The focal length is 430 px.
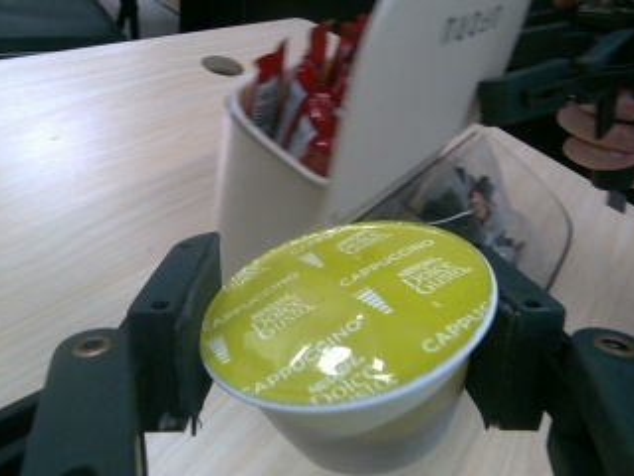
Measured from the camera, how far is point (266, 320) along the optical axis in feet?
0.26

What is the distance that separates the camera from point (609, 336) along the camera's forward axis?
0.07 m

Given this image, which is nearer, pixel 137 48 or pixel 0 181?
pixel 0 181

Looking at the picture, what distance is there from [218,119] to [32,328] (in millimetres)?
263

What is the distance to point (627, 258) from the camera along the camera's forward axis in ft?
1.45

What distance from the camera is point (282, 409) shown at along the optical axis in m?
0.06

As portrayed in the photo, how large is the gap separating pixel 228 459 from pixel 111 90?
1.165ft

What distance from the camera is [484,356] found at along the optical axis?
8.1 cm

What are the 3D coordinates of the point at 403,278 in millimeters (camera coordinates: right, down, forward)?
(16, 8, 82)

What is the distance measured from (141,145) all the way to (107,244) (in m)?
0.12

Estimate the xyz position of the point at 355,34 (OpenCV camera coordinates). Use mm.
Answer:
(20, -108, 230)

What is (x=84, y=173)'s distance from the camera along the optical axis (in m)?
0.32

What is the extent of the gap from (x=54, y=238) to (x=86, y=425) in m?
0.26

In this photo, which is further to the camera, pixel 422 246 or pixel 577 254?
pixel 577 254

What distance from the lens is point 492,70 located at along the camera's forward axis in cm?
23.2

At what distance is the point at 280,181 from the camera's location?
171 millimetres

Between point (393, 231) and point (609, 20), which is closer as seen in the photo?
point (393, 231)

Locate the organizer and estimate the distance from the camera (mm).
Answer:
(381, 110), 150 mm
